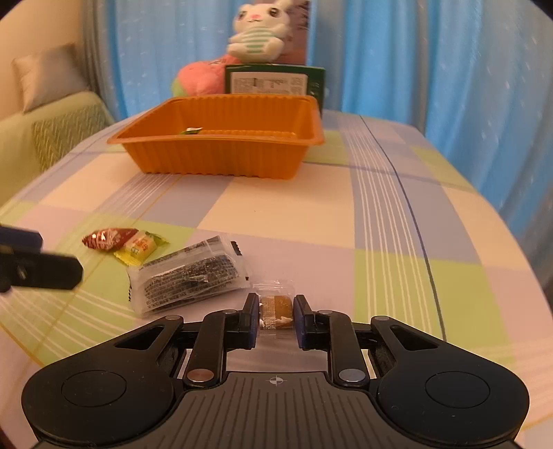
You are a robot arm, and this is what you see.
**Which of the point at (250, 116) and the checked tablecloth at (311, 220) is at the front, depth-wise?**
The checked tablecloth at (311, 220).

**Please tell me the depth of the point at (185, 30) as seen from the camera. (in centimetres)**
73.2 cm.

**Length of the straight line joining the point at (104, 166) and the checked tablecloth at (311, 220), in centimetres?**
34.3 cm.

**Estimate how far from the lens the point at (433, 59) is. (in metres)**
0.494 m.

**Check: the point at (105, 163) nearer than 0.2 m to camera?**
No.

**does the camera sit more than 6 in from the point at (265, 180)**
Yes.

